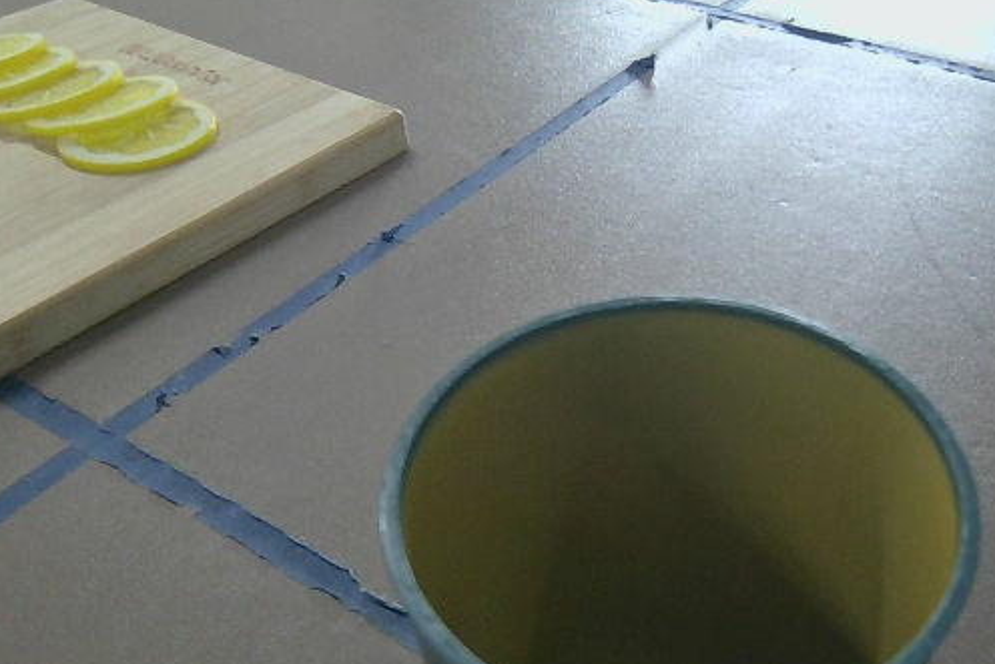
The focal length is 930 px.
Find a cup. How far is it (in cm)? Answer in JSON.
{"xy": [648, 622], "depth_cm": 19.9}
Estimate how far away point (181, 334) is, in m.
0.303
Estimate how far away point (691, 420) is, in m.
0.168
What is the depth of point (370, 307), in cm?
31.3
